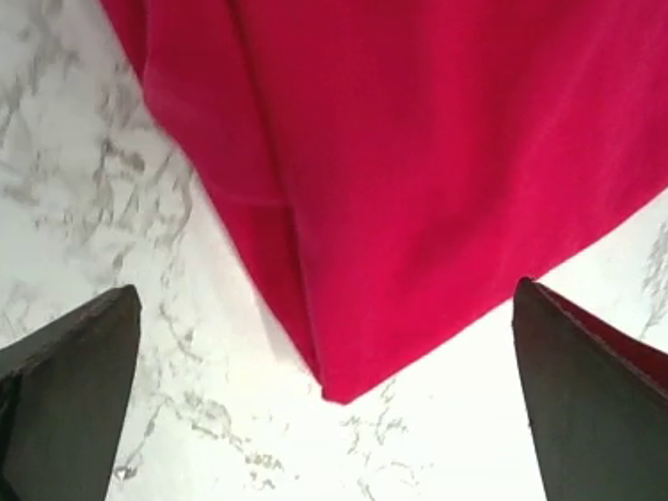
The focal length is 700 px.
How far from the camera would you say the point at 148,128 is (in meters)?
0.182

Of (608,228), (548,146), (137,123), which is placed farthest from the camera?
(608,228)

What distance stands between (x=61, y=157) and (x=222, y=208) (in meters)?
0.044

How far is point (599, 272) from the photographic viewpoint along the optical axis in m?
0.289

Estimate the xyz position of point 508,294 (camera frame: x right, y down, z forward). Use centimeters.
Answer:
(5.9, 1.5, 23.6)

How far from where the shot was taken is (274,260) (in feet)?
0.658

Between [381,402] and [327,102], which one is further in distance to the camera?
[381,402]

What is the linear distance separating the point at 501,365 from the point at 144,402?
14.2cm

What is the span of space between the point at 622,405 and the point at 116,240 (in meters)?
0.138

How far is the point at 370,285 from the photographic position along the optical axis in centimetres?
20.1

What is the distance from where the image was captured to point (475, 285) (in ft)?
0.723

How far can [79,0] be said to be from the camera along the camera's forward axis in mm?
163

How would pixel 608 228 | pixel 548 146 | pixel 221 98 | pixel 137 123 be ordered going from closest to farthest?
pixel 221 98 → pixel 137 123 → pixel 548 146 → pixel 608 228

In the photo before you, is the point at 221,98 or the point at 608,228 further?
the point at 608,228

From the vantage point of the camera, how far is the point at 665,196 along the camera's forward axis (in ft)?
0.956

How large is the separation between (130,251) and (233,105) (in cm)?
5.8

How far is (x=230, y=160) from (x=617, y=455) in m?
0.106

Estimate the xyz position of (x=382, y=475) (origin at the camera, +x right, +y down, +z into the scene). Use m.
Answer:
(0.019, 0.086, 0.272)

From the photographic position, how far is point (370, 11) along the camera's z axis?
169 mm

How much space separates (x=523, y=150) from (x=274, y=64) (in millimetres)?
83

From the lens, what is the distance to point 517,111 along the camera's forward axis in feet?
0.647

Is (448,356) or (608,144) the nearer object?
(608,144)

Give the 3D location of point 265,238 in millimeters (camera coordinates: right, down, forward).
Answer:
(-19, -3, 195)
